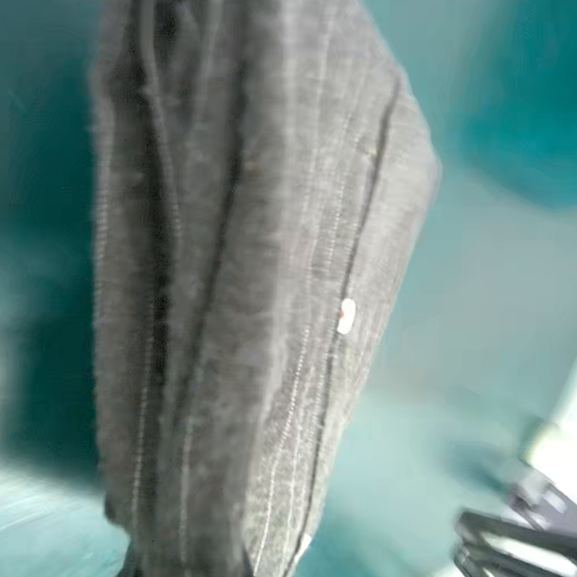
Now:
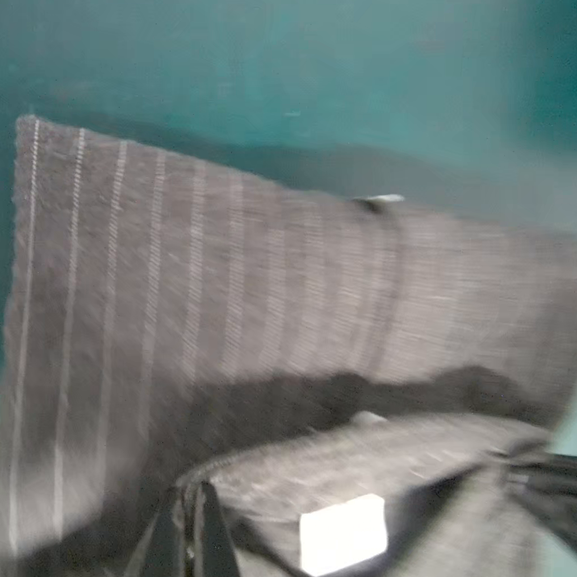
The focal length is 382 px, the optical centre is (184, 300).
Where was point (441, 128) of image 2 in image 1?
[443, 102]
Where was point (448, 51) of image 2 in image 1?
[458, 50]
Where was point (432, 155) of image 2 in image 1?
[434, 118]
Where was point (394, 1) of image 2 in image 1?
[441, 2]
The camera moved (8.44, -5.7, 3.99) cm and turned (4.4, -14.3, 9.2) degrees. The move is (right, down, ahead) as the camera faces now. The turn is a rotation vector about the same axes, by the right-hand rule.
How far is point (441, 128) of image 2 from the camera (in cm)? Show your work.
Same point in image 1: (443, 102)
Lens distortion: small, but non-square pixels can throw off triangulation
Estimated depth: about 15.2 cm
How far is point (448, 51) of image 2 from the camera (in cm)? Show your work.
Same point in image 1: (458, 50)
Lens distortion: small, but non-square pixels can throw off triangulation
Estimated depth: about 14.8 cm
